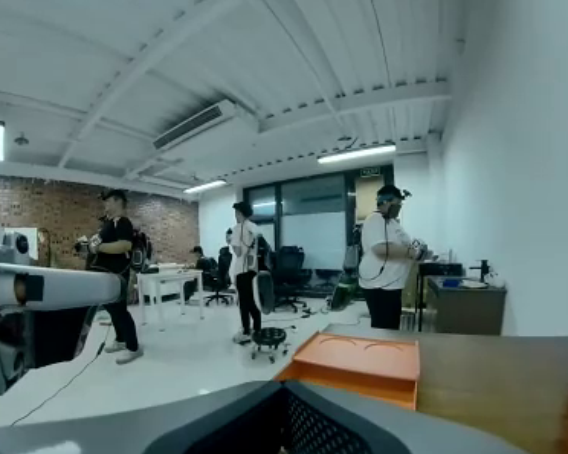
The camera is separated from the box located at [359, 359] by 0.38 m.
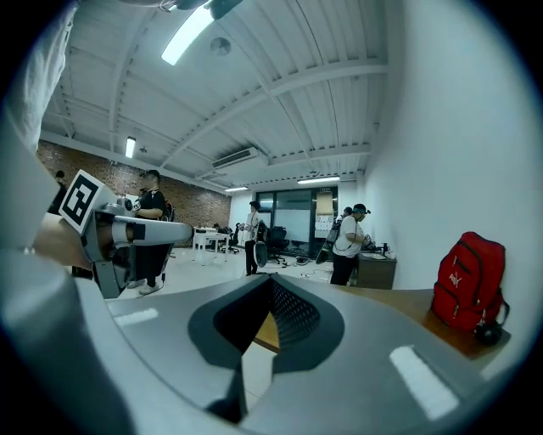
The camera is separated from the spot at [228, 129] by 2.18 m.
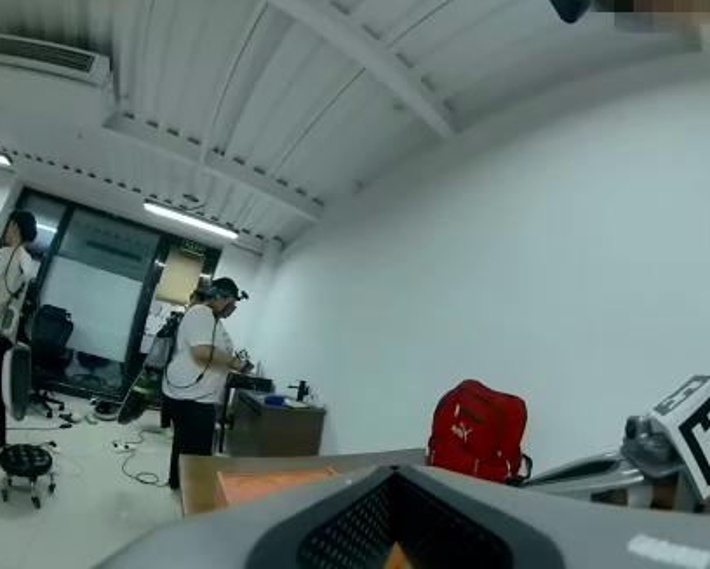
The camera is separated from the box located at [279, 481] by 0.40 m.
